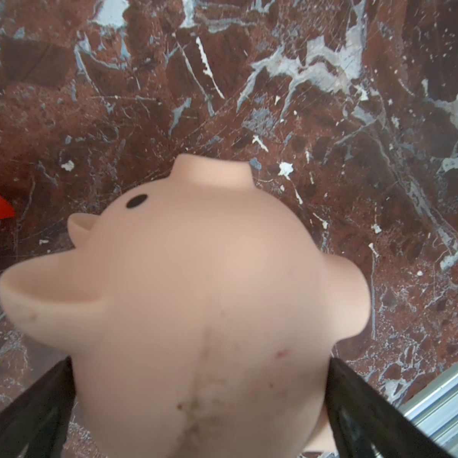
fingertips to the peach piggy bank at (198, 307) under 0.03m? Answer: no
